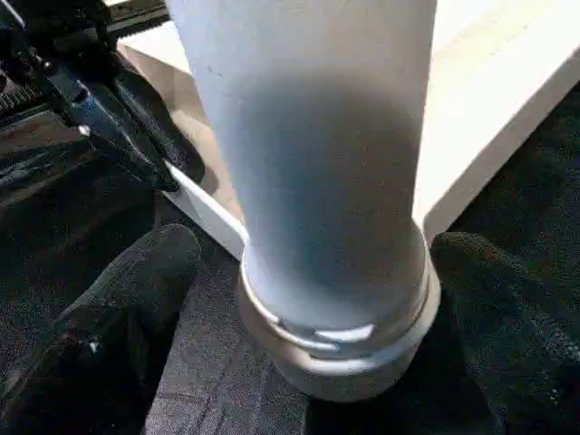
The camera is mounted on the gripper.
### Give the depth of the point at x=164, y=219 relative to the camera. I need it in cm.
22.6 centimeters

